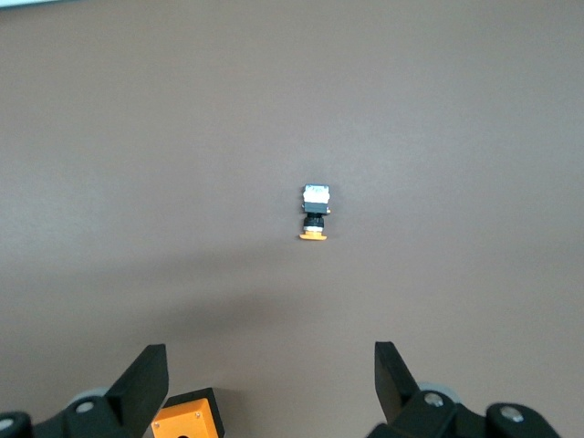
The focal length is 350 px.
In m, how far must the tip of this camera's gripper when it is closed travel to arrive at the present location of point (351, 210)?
0.368

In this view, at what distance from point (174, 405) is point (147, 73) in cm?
48.2

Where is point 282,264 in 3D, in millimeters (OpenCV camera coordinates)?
(-17, 64, 518)

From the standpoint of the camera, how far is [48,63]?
1.673 ft

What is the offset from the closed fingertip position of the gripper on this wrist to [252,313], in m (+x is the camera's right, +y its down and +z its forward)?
(-0.051, 0.078, 0.358)

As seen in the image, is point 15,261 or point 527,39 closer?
point 527,39

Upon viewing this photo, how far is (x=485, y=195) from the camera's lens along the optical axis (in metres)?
0.506

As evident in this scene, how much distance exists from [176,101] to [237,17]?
14.8 cm

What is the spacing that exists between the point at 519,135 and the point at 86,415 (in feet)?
1.908

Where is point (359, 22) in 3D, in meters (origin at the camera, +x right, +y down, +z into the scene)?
(0.092, -0.281, 0.497)

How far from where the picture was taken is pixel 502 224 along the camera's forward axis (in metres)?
0.508

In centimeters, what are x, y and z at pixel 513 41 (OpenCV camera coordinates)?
(30.9, -25.3, 49.4)

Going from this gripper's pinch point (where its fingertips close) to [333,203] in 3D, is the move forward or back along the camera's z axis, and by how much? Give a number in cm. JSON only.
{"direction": "forward", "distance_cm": 34.8}

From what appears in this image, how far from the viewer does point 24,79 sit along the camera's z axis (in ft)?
1.679

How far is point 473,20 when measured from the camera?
494 millimetres

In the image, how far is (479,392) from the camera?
521 millimetres

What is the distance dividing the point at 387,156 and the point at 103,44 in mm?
441

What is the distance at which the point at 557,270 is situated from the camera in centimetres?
50.9

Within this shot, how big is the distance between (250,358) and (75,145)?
407 mm

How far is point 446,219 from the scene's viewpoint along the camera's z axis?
509 mm

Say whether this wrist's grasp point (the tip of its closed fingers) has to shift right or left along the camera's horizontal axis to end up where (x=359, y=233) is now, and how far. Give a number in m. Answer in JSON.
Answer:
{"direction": "right", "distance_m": 0.106}

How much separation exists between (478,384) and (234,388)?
1.197 ft

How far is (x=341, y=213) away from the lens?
512 mm
